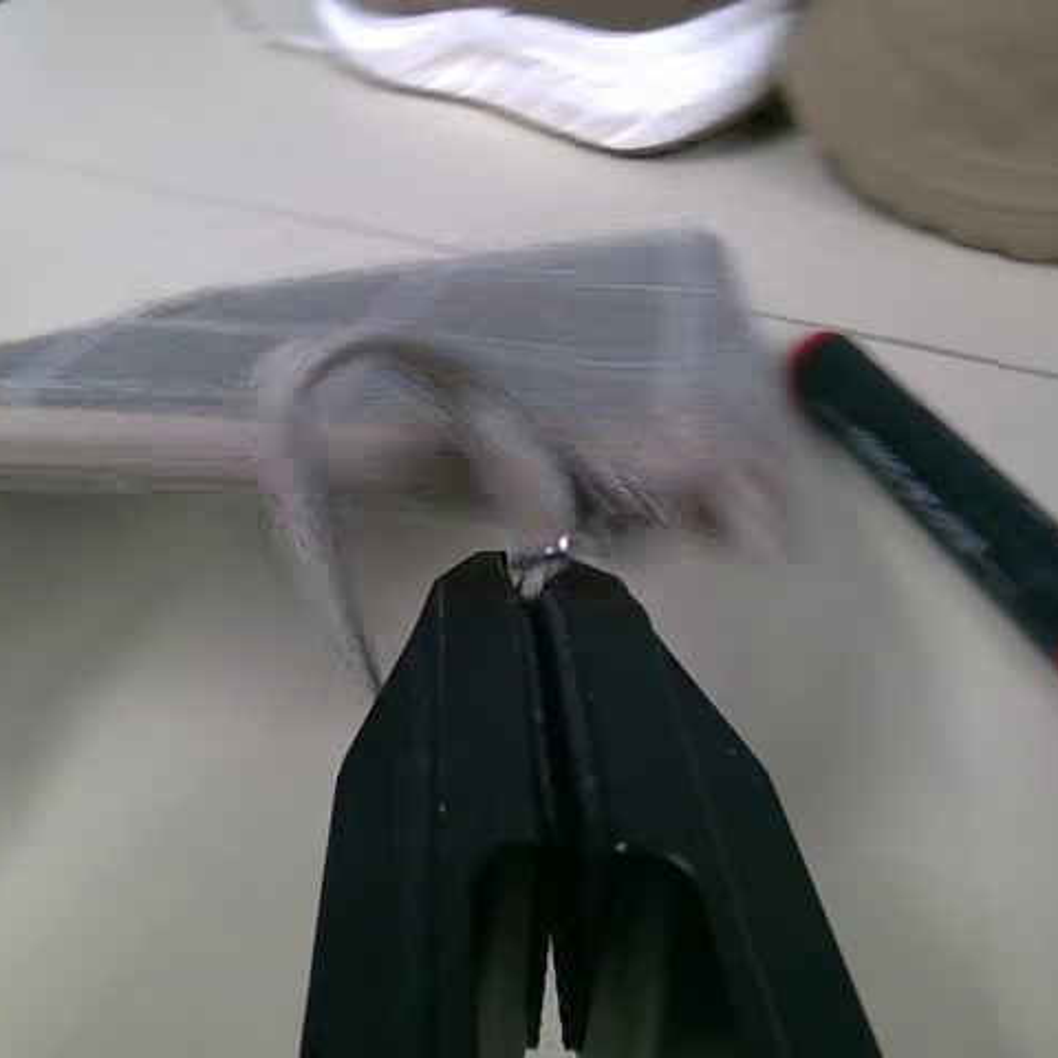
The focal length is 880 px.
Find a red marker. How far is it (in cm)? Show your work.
Position in the image: (964, 519)
Endpoints: (954, 560), (1023, 492)
Span in the image = sqrt((1023 - 954)**2 + (560 - 492)**2) = 97 px
Real span ~ 1.9 cm
Distance = focal length * real span / span in the image = 880 * 1.9 / 97 = 17.2 cm
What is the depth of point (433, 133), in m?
0.36
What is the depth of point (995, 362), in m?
0.22
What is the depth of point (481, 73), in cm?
35.6
